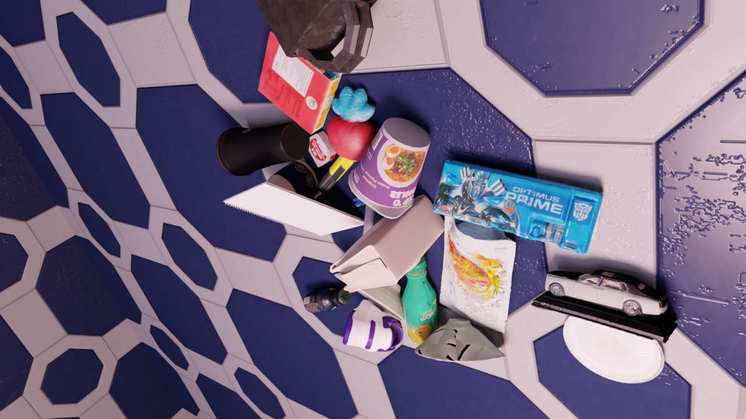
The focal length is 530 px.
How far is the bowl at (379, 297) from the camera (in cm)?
113.0
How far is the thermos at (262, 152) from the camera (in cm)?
109.5
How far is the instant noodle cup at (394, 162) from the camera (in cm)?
88.9
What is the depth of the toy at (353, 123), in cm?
94.3
